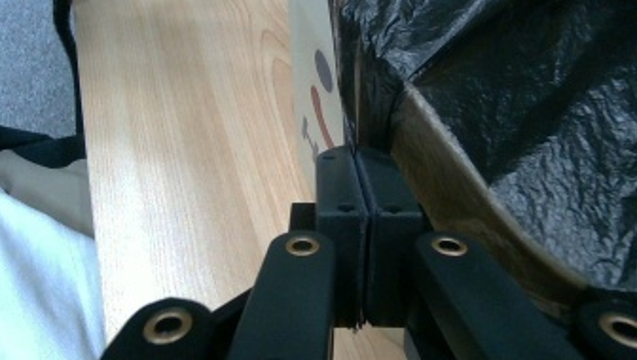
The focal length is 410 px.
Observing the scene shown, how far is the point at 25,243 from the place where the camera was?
0.783 ft

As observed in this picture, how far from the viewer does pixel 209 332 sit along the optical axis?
0.057 meters

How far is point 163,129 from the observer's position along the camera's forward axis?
0.245m

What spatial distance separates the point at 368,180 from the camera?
9.1cm

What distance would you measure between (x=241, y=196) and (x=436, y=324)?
171mm

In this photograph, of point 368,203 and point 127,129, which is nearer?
point 368,203

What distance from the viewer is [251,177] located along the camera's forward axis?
233 mm

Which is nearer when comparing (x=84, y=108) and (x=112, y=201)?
(x=112, y=201)

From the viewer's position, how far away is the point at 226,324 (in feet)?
0.207

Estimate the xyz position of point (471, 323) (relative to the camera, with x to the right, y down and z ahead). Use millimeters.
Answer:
(20, 19, 55)

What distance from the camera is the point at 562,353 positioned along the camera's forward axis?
2.00 inches

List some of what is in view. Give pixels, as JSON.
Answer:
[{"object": "bin wall", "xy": [311, 78]}]

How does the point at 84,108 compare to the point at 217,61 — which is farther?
the point at 217,61

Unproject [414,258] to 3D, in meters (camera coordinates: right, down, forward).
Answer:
(0.017, 0.014, 0.073)

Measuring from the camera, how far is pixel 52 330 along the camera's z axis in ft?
0.735

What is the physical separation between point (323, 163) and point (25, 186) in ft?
0.869

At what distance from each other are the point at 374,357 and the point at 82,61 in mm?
254

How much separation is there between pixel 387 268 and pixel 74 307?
22.1 centimetres
